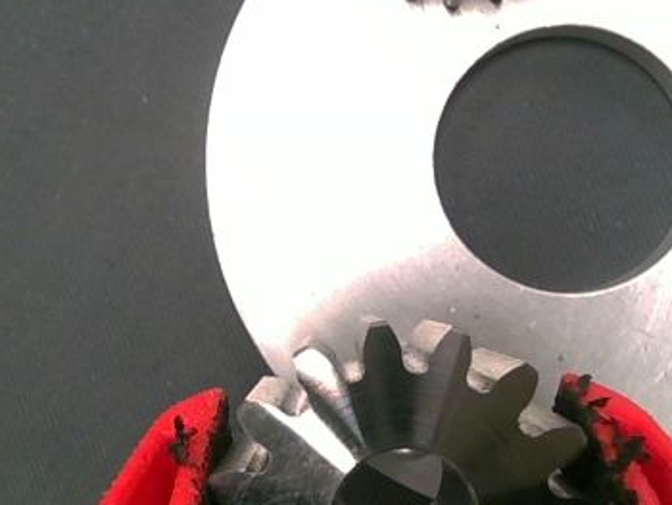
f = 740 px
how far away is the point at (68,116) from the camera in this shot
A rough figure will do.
148 millimetres
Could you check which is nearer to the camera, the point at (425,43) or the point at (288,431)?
the point at (288,431)
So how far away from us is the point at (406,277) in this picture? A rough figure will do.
140 millimetres
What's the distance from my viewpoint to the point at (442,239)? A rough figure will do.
140 millimetres
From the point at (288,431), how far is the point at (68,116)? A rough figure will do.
95 millimetres
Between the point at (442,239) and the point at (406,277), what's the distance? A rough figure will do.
10 millimetres
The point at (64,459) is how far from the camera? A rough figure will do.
148 millimetres
